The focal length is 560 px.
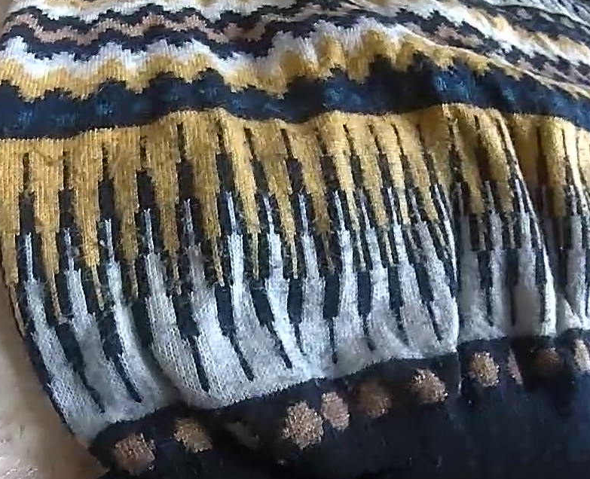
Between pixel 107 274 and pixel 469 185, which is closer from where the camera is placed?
pixel 107 274

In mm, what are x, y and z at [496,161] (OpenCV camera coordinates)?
(72, -30, 191)

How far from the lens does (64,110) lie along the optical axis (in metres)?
0.168

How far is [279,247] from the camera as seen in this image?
0.159 metres

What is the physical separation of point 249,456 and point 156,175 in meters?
0.084

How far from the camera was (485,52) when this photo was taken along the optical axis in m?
0.237

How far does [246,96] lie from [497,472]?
0.476ft

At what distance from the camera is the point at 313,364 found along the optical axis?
0.502 ft

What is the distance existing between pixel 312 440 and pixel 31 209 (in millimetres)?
104

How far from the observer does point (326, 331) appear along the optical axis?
15.7cm

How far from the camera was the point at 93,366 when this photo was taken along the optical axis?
141mm

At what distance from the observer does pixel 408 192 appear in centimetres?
18.2

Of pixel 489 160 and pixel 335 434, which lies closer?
pixel 335 434

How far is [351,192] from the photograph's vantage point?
172 millimetres

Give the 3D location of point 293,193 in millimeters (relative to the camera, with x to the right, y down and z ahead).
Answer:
(0, -14, 166)

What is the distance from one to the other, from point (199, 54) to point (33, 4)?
0.082m

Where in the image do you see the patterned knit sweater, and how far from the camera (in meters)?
[343,206], 0.169 meters
